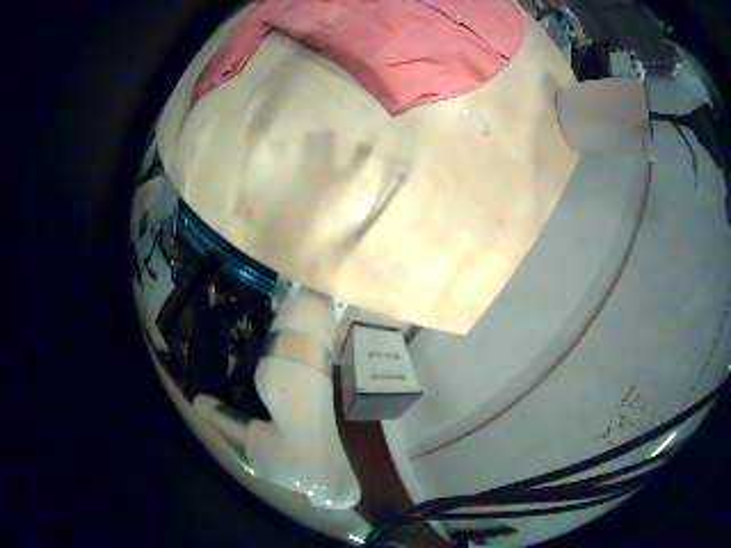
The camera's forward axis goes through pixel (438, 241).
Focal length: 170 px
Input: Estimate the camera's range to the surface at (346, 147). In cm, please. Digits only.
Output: 18.0
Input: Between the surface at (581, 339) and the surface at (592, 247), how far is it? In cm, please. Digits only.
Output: 38.6
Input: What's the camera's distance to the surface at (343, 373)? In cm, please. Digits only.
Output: 88.9
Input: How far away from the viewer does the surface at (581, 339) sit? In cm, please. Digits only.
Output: 48.2
